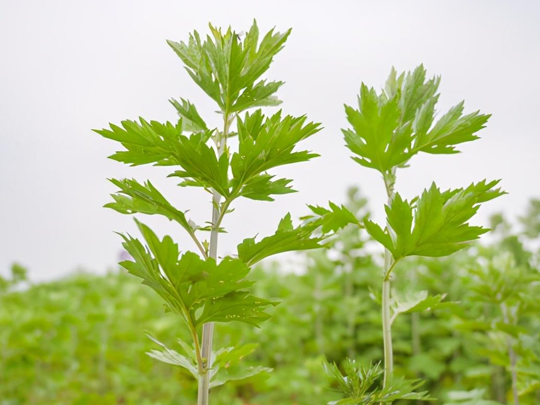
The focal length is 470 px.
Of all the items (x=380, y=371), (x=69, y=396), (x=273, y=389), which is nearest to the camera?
(x=380, y=371)

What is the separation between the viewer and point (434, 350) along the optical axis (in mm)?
2032

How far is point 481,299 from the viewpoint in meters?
1.17

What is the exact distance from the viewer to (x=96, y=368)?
9.54ft

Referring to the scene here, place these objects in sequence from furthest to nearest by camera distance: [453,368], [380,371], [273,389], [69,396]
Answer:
[69,396]
[273,389]
[453,368]
[380,371]

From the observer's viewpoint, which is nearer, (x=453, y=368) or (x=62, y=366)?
(x=453, y=368)

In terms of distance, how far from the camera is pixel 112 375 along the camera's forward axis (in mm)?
2564

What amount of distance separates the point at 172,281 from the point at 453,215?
40 cm

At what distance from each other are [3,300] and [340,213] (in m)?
3.28

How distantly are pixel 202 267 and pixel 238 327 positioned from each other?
191 cm

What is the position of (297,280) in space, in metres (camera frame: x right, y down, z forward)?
(0.15, 0.41, 2.49)

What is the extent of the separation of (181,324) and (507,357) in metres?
1.97

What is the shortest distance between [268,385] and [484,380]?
83 cm

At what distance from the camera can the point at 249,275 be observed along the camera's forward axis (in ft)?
9.83

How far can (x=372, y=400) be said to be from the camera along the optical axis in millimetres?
624

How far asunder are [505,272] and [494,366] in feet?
2.29

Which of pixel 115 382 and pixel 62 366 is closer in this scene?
pixel 115 382

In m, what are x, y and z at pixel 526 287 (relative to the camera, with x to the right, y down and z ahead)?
(0.66, 0.22, 1.19)

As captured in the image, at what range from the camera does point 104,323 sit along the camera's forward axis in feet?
9.10

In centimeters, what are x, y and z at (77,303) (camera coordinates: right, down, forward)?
(-121, 63, 298)

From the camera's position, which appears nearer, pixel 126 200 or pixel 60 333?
pixel 126 200

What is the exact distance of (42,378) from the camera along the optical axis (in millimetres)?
2724

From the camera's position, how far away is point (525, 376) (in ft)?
3.50
